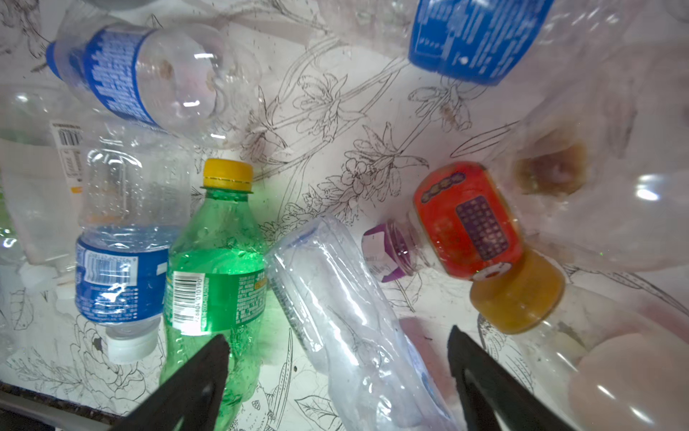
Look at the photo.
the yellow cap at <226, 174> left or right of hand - Left.
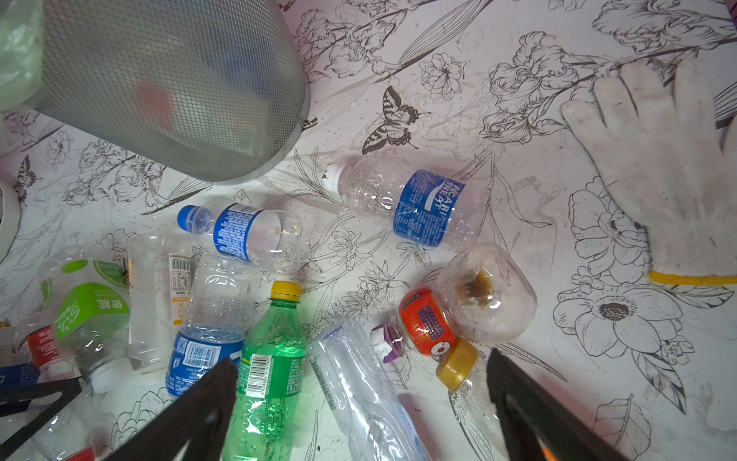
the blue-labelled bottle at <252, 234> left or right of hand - Left.
